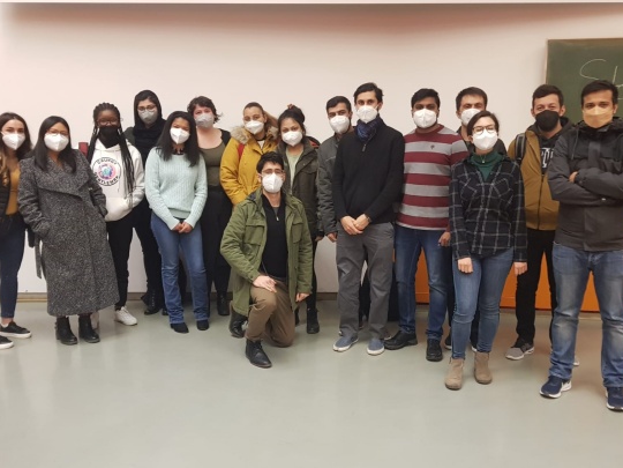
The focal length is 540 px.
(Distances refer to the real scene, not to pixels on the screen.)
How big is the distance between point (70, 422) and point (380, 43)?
3380 mm

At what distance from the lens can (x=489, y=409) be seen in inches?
105

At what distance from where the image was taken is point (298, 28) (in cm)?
428

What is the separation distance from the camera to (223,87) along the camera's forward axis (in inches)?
172

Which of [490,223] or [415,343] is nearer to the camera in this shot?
[490,223]

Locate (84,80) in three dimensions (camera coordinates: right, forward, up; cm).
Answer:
(-181, 434, 123)

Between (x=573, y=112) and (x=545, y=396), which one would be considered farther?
(x=573, y=112)

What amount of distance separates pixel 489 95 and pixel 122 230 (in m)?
2.93

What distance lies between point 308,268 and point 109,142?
1.61 meters

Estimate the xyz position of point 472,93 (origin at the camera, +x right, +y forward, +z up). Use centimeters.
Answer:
(94, 316, 82)

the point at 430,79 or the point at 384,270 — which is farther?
the point at 430,79

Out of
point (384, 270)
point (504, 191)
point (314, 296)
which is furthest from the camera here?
point (314, 296)

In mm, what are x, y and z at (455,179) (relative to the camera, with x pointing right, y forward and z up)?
(761, 2868, 287)

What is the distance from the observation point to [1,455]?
2.28 metres

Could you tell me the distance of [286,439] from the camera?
239 centimetres

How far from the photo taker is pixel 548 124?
298cm

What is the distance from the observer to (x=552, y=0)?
3914mm

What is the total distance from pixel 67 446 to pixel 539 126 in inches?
113

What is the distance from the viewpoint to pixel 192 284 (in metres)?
3.79

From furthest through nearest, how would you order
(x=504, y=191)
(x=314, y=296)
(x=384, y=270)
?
(x=314, y=296) → (x=384, y=270) → (x=504, y=191)

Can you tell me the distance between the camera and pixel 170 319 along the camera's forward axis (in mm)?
3817

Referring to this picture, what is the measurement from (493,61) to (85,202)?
313cm

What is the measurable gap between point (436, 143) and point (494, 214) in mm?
593
